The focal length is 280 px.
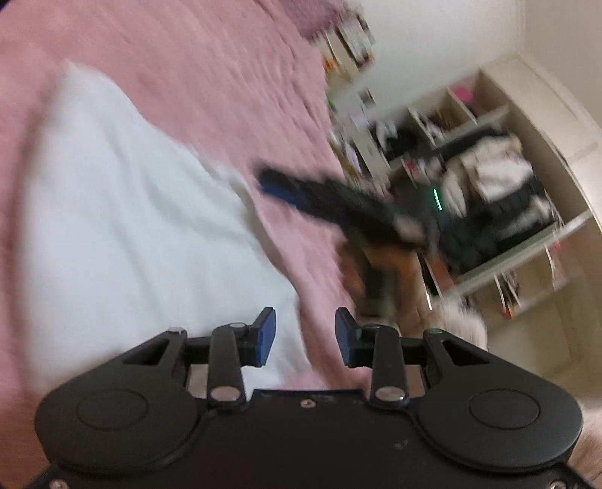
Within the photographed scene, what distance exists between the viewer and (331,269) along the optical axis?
0.522 meters

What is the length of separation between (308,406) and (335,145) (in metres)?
1.257

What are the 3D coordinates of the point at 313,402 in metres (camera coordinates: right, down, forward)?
(0.001, 0.038, 0.062)

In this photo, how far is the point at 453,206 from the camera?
1891 millimetres

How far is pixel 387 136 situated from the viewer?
2.335 m

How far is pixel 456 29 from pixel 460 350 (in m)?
2.528

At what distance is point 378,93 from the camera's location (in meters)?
2.053

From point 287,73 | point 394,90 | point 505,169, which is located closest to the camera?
point 287,73

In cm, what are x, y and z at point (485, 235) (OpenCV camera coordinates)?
(124.9, -8.2, 171.4)

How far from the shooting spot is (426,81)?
2.017 meters

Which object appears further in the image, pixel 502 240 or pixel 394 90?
pixel 394 90

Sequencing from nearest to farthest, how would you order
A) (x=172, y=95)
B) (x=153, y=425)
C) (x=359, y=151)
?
(x=153, y=425)
(x=172, y=95)
(x=359, y=151)

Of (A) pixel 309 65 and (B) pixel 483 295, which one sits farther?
(B) pixel 483 295

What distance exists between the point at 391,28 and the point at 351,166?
3.966 feet

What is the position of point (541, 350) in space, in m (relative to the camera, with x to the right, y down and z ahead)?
(2.070, 0.917, 1.738)

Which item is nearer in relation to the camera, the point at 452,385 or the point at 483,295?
the point at 452,385

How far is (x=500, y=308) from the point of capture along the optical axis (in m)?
1.877

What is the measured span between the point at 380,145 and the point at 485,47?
1.442m

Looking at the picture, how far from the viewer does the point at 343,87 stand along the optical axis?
5.301ft

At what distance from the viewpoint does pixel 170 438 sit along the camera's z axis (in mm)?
45

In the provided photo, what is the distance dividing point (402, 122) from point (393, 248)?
2573mm

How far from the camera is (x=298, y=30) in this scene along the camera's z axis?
1.171 meters

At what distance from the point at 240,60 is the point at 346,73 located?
3.716 ft
